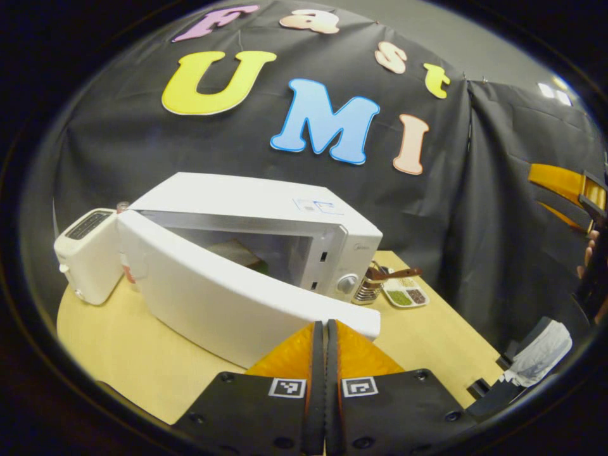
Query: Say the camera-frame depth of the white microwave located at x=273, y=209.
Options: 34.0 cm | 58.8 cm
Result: 34.0 cm
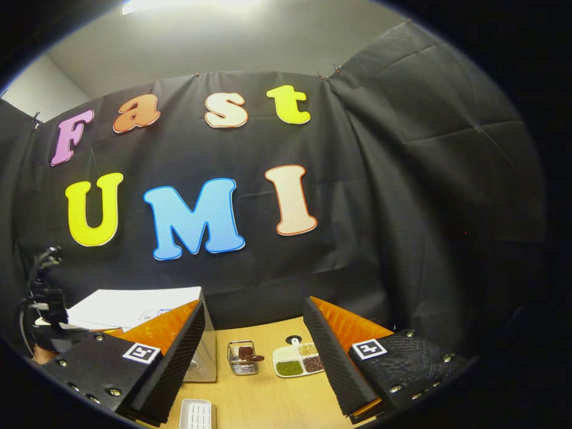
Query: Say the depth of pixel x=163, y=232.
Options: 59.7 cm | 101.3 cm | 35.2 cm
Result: 59.7 cm
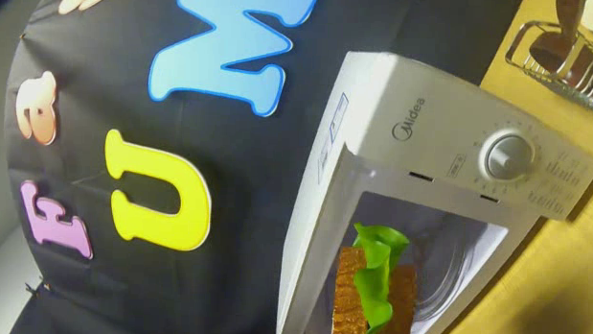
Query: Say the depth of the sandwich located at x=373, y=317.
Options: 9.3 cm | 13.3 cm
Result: 9.3 cm
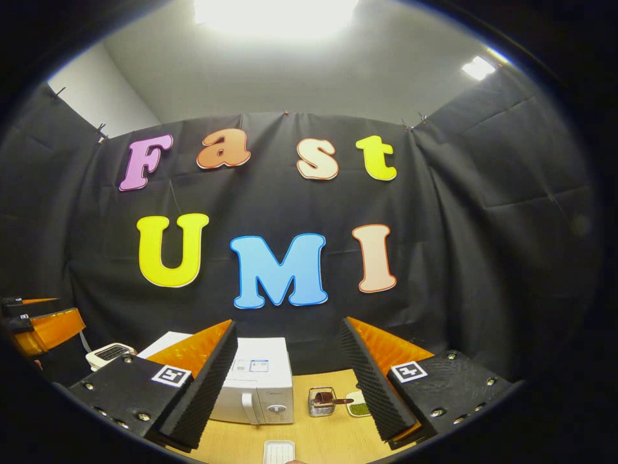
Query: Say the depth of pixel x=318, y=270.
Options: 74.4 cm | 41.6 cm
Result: 74.4 cm
